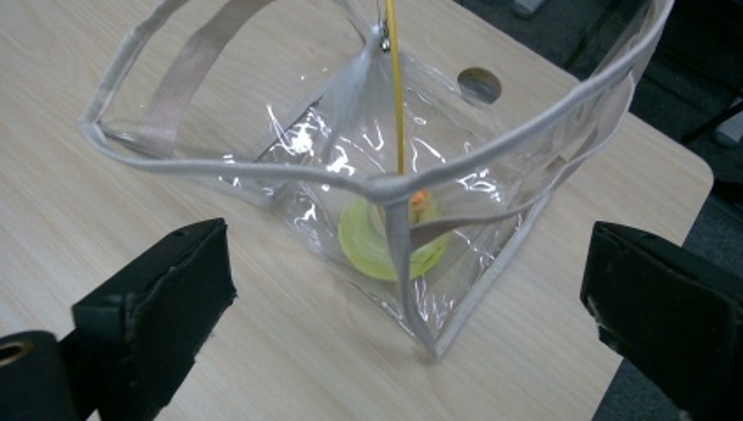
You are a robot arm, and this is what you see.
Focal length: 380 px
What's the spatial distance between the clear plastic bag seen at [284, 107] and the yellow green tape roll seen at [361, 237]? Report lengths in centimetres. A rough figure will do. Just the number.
16
